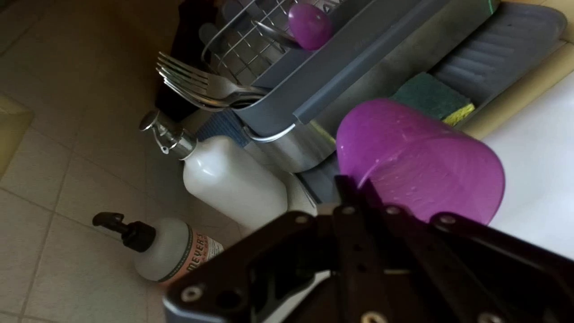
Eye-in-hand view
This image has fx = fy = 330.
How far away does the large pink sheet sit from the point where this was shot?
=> I don't see the large pink sheet anywhere in the frame.
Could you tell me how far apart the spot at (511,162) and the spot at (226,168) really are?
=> They're about 0.322 meters apart.
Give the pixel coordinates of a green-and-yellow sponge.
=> (430,94)
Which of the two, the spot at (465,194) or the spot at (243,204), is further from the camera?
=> Farther: the spot at (243,204)
